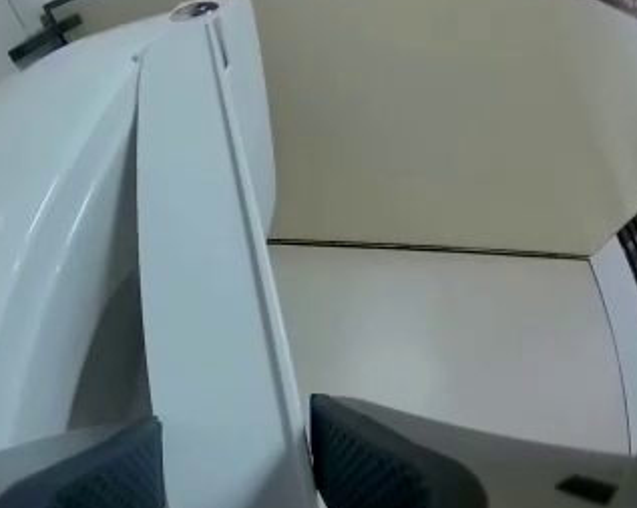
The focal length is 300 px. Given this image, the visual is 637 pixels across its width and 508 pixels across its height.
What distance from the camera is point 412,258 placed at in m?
1.09

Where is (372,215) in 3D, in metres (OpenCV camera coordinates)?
(0.174, -0.120, 0.978)

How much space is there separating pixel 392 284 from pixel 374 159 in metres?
0.44

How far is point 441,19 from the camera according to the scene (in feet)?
1.56

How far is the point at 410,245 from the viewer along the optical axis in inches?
43.85

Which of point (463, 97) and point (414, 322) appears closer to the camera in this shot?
point (463, 97)

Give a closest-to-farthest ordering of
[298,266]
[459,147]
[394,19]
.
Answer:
[394,19], [459,147], [298,266]

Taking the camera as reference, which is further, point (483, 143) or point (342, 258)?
point (342, 258)

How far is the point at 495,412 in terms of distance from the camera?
32.66 inches

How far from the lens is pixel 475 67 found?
55.5cm

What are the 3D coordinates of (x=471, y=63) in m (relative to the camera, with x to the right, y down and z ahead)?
(0.323, -0.374, 0.548)

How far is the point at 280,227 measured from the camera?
1041 mm

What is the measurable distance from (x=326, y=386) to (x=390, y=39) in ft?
2.83

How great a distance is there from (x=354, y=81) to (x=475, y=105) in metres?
0.28

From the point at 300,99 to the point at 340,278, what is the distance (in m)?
0.60

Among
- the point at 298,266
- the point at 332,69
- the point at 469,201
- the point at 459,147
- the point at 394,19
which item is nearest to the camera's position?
the point at 394,19

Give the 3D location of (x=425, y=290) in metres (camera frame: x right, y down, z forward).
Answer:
(0.360, 0.119, 1.029)

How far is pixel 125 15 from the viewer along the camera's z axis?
40.9 cm

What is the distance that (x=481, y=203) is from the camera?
91.2 cm

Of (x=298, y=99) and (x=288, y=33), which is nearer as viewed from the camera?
(x=288, y=33)

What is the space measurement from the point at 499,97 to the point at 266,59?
19.87 inches

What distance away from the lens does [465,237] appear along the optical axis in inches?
42.10

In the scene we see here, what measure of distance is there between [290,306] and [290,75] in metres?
0.67
